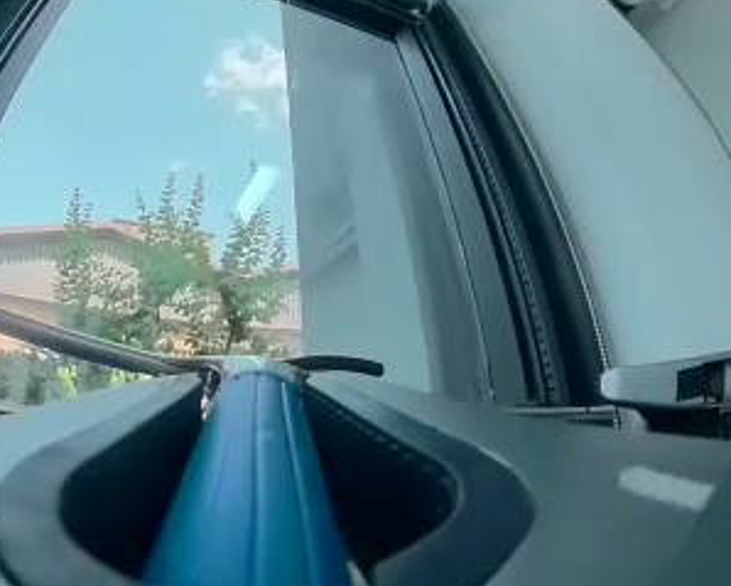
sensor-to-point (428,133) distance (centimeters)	63.5
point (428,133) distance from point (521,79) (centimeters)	18.3
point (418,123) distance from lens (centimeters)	65.8
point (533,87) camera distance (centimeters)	54.6
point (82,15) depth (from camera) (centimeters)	32.6
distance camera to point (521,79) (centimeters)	56.4
